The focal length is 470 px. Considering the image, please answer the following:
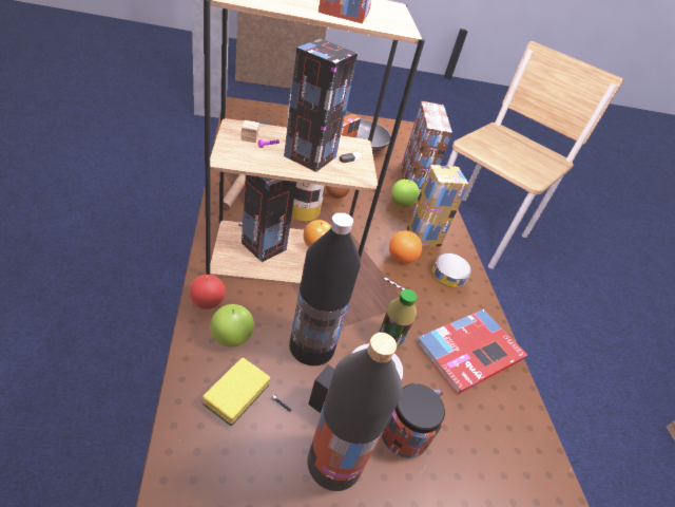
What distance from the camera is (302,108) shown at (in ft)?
2.56

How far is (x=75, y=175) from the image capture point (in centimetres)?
213.6

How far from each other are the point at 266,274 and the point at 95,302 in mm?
971

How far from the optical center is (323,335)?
2.608 ft

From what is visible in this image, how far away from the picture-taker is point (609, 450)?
1588 millimetres

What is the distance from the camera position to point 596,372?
1.84 meters

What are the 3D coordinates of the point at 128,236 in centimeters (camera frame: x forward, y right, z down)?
(191.7, -86.2, -7.2)

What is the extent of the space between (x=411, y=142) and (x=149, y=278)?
110.6 centimetres

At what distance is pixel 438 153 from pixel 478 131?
3.500 ft

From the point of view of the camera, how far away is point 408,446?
72.8 centimetres

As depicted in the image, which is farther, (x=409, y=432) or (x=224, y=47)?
(x=224, y=47)

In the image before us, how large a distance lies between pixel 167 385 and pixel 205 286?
0.19 metres

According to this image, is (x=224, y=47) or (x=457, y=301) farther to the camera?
(x=457, y=301)

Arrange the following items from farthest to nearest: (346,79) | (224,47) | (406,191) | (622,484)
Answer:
(622,484) > (406,191) > (224,47) > (346,79)

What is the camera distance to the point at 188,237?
1.98m

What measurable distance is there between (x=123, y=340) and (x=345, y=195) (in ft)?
3.00

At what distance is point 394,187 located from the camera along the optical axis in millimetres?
1255

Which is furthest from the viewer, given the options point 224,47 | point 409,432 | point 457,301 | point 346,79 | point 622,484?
point 622,484

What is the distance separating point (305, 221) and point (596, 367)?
4.651ft

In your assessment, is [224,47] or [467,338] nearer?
[224,47]

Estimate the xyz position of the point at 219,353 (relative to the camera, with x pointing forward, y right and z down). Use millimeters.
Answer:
(840, -212, 180)

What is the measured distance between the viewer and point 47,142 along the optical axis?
2286 mm

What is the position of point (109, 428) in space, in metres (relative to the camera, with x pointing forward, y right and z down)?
(1.341, -0.658, 0.503)
